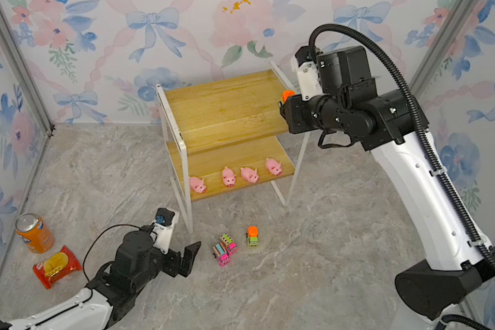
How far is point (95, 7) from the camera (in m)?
0.947
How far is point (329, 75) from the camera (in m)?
0.537
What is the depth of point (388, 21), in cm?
97.0
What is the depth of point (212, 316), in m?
0.846
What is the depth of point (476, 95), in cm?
90.1
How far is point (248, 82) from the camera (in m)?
0.858
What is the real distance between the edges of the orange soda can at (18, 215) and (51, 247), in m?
0.116
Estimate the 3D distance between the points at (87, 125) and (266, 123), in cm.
69.8
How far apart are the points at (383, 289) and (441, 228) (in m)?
0.509
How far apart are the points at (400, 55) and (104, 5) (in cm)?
84.5
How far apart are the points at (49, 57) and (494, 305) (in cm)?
131.1
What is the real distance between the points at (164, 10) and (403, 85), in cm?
68.2
